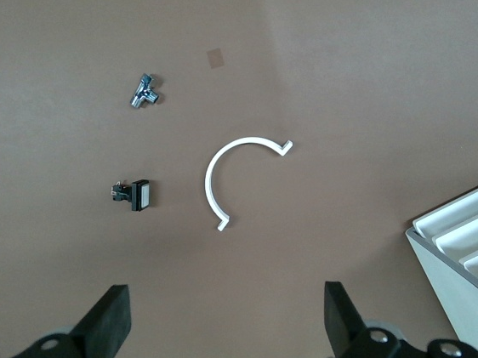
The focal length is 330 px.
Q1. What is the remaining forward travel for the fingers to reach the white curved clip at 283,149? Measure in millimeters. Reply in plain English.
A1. Ignoring sideways offset, the white curved clip at 283,149 is ahead of the fingertips along the approach axis by 408 mm.

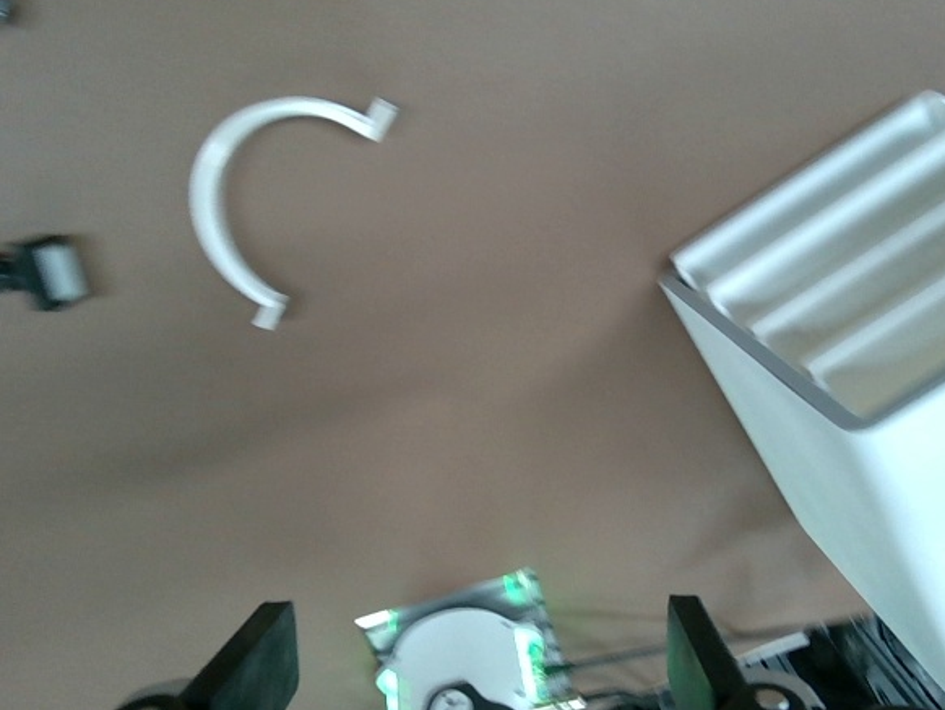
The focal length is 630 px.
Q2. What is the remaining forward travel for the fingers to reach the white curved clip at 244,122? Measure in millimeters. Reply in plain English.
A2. Ignoring sideways offset, the white curved clip at 244,122 is ahead of the fingertips along the approach axis by 301 mm.

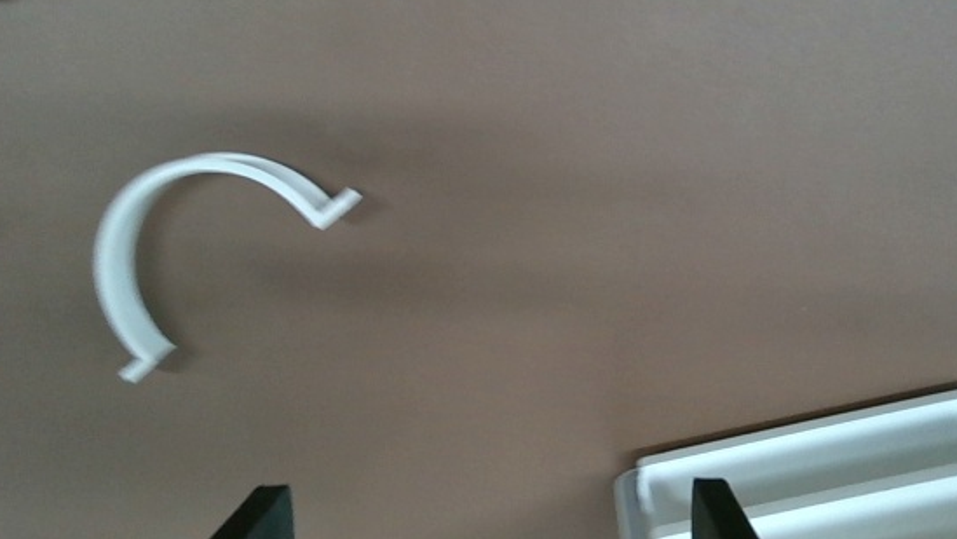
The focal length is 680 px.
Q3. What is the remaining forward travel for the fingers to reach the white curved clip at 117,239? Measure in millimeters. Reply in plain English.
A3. Ignoring sideways offset, the white curved clip at 117,239 is ahead of the fingertips along the approach axis by 266 mm.

